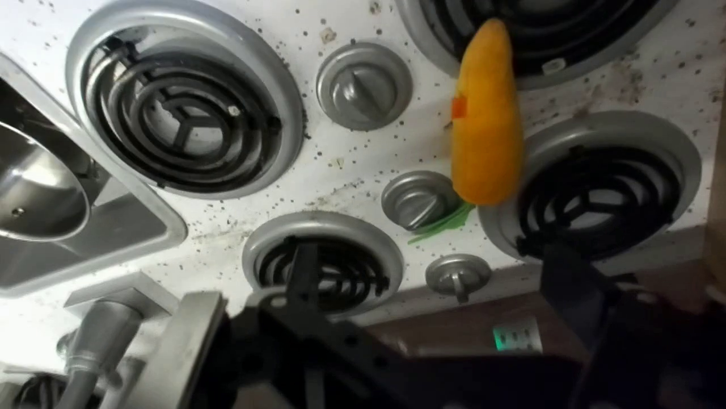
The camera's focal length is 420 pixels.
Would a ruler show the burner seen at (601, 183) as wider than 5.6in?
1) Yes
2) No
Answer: 2
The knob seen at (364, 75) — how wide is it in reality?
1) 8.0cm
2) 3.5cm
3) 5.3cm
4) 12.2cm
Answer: 3
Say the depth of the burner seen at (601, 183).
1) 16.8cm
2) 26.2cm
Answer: 2
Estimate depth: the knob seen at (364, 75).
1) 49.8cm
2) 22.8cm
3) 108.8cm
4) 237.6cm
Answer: 2
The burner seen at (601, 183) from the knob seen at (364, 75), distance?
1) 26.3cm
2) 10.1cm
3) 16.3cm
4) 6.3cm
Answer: 3
